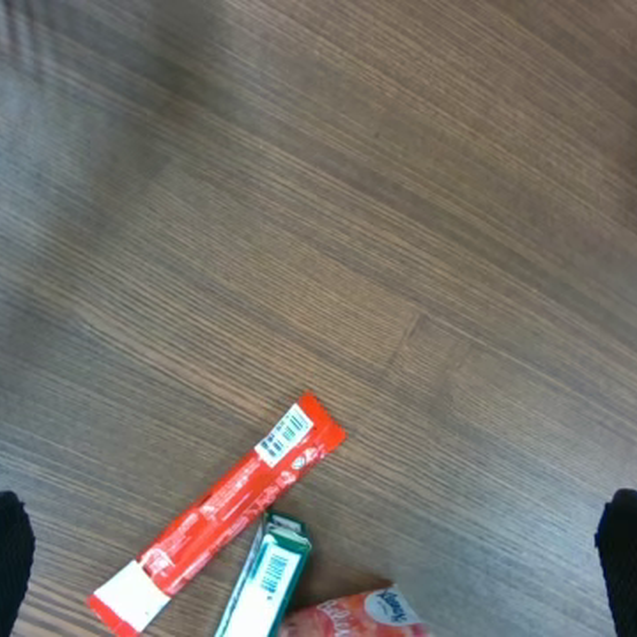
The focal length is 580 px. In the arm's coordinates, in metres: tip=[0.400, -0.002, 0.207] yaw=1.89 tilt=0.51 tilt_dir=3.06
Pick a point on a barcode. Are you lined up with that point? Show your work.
Barcode: pixel (294, 423)
Going straight down, the gripper lands at: (228, 387)
Gap right in the picture: about 0.036 m
Gap up in the picture: about -0.019 m
Picture right, in the arm's axes = (cos(yaw), sin(yaw)) = (cos(1.89), sin(1.89)) = (-0.314, 0.949)
Picture up, in the arm's axes = (-sin(yaw), cos(yaw)) = (-0.949, -0.314)
Move = gap right * picture right + gap up * picture up = 0.036 * (-0.314, 0.949) + (-0.019) * (-0.949, -0.314) = (0.007, 0.040) m
New position = tip + move = (0.400, -0.002) + (0.007, 0.040) = (0.407, 0.038) m
Length of the move = sqrt(0.007^2 + 0.040^2) = 0.041 m
Lined up (within 0.02 m)? 0.041 >= 0.02, so no
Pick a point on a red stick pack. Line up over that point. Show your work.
Red stick pack: pixel (130, 600)
Going straight down, the gripper lands at: (228, 387)
Gap right in the picture: about -0.049 m
Gap up in the picture: about -0.108 m
Picture right, in the arm's axes = (cos(yaw), sin(yaw)) = (cos(1.89), sin(1.89)) = (-0.314, 0.949)
Picture up, in the arm's axes = (-sin(yaw), cos(yaw)) = (-0.949, -0.314)
Move = gap right * picture right + gap up * picture up = -0.049 * (-0.314, 0.949) + (-0.108) * (-0.949, -0.314) = (0.118, -0.013) m
New position = tip + move = (0.400, -0.002) + (0.118, -0.013) = (0.518, -0.015) m
Length of the move = sqrt(0.118^2 + (-0.013)^2) = 0.119 m
Lined up to begin with (within 0.02 m)? 0.119 >= 0.02, so no
